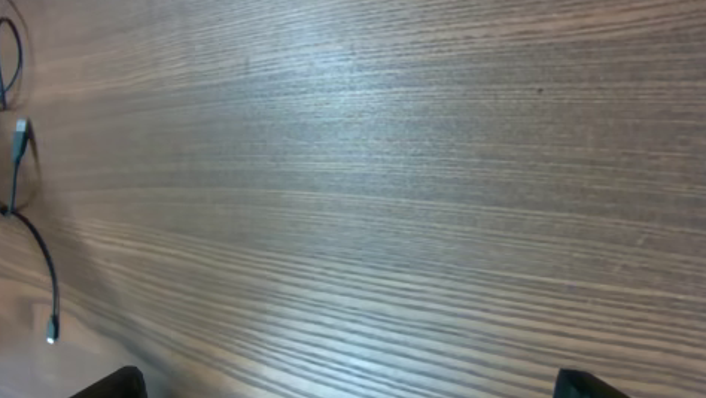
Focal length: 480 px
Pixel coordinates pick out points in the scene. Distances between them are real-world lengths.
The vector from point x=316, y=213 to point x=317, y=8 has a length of 13cm.
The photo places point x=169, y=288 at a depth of 43cm.
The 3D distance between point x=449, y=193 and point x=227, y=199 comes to 18cm.
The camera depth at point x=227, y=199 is 37cm.
